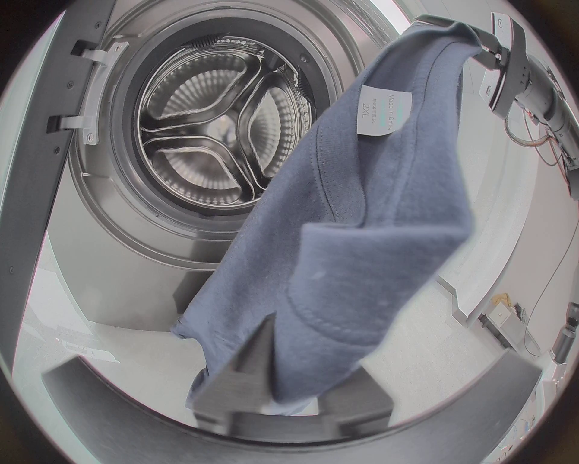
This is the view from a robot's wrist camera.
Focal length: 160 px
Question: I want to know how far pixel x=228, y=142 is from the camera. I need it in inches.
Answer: 15.7in.

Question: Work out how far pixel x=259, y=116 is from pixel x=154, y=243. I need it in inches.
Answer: 17.2in.

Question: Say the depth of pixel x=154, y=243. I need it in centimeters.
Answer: 18.7cm.

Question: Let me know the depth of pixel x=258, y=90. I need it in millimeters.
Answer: 353mm.

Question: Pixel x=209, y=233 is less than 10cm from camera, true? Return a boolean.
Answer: False

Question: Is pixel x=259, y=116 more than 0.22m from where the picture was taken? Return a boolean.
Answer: True

